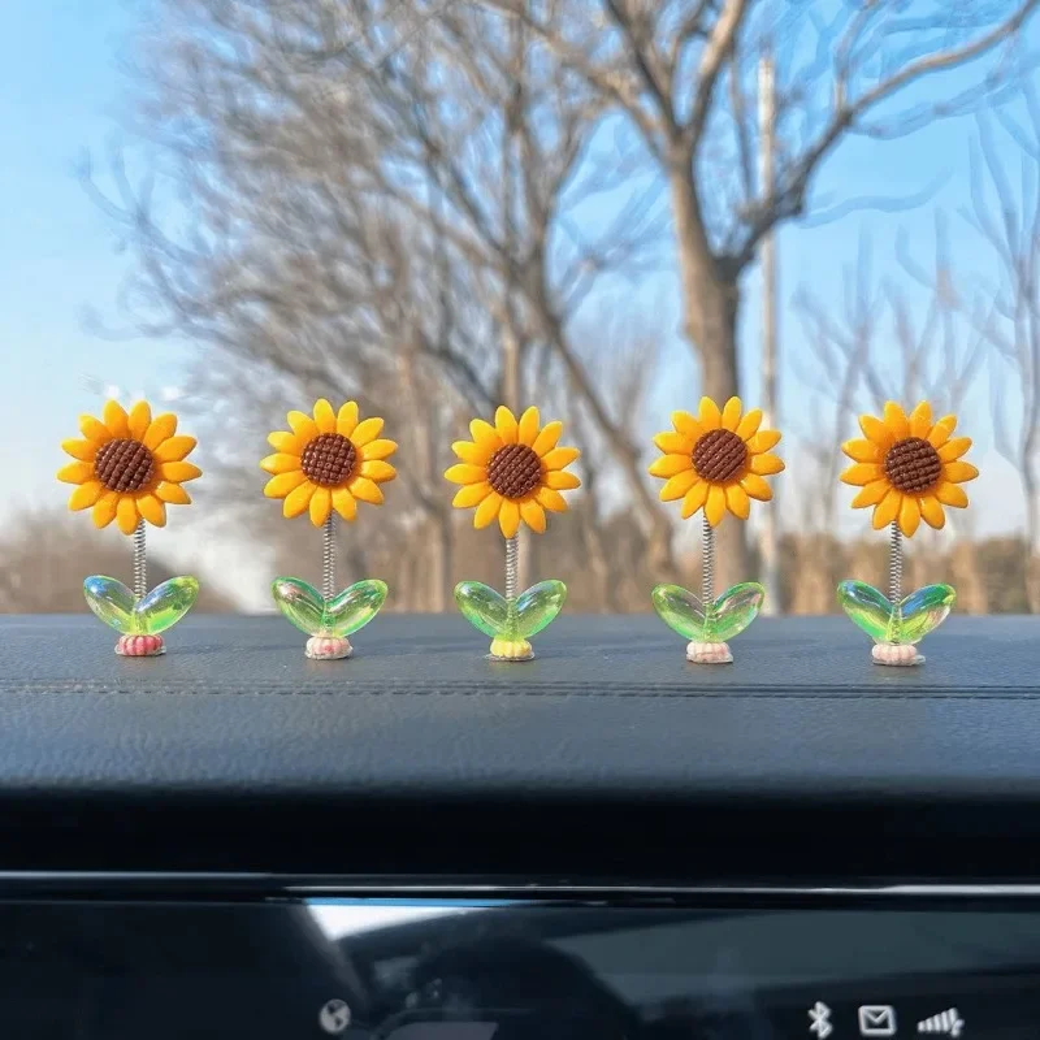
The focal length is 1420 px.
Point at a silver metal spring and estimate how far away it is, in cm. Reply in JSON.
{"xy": [707, 564], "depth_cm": 33.0}
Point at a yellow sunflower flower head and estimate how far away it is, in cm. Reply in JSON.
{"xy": [129, 467], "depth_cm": 32.0}
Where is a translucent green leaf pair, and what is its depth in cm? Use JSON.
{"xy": [141, 609], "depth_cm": 32.0}
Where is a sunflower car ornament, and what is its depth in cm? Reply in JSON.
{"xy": [718, 489], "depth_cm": 31.8}
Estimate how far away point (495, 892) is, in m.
0.236
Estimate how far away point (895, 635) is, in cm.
31.3
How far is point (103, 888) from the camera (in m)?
0.238
